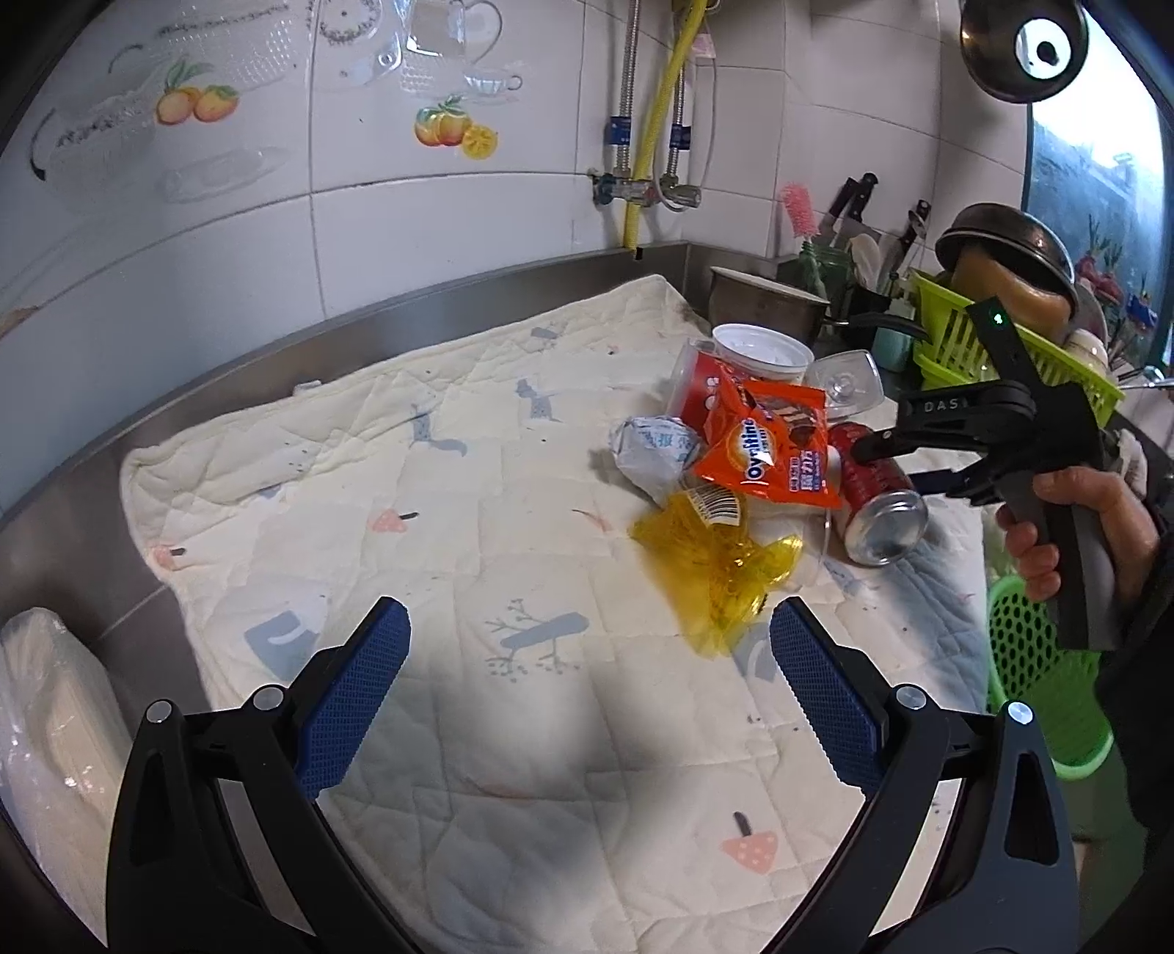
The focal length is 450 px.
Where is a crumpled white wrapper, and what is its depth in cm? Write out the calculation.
Location: (653, 454)
Opposite edges: (629, 481), (678, 421)
Apparent span = sqrt((678 - 629)^2 + (481 - 421)^2) = 77 px
True span: about 5.3 cm
Depth = focal length * true span / apparent span = 450 * 5.3 / 77 = 31.0 cm
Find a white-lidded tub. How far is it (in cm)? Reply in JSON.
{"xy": [734, 359], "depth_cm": 35.5}
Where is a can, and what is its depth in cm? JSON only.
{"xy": [880, 514], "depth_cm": 24.5}
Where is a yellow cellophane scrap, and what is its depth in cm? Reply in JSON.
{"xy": [711, 566], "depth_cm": 22.7}
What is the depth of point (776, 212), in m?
0.628
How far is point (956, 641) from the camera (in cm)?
21.5
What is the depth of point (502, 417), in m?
0.400
